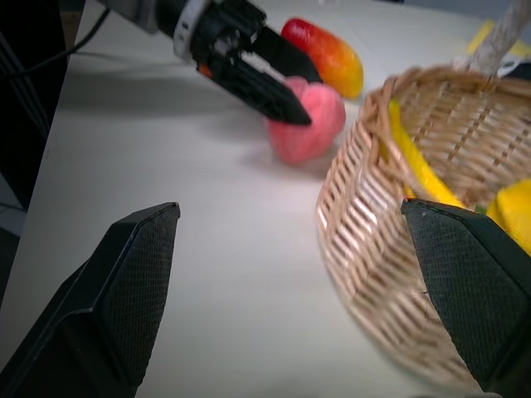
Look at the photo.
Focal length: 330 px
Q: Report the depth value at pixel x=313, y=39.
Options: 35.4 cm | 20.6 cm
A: 35.4 cm
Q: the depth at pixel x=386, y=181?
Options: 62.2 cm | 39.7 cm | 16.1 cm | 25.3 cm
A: 16.1 cm
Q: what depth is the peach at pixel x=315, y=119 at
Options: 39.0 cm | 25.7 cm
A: 25.7 cm
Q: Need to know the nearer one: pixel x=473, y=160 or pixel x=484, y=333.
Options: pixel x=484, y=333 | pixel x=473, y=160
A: pixel x=484, y=333
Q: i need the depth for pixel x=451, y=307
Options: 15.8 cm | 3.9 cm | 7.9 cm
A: 7.9 cm
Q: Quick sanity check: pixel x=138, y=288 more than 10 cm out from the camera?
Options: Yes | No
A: No
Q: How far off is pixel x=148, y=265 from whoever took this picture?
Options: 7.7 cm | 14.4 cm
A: 7.7 cm
